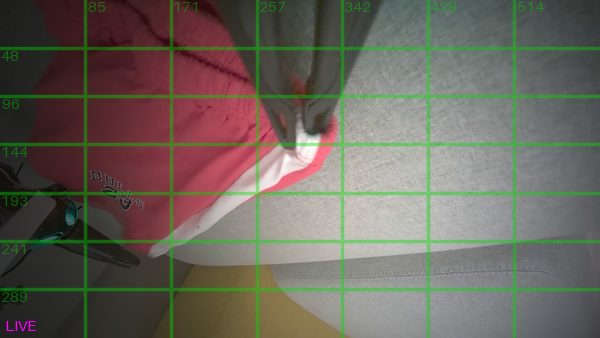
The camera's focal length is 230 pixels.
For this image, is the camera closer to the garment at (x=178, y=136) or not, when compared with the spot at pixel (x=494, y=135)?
no
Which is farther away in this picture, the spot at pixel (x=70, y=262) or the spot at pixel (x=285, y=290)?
the spot at pixel (x=70, y=262)
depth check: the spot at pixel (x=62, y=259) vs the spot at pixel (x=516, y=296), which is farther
the spot at pixel (x=62, y=259)
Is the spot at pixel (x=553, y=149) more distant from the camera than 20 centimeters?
no
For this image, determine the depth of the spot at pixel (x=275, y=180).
approximately 15.1 centimeters
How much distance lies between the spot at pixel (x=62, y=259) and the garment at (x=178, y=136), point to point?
approximately 97.5 centimeters
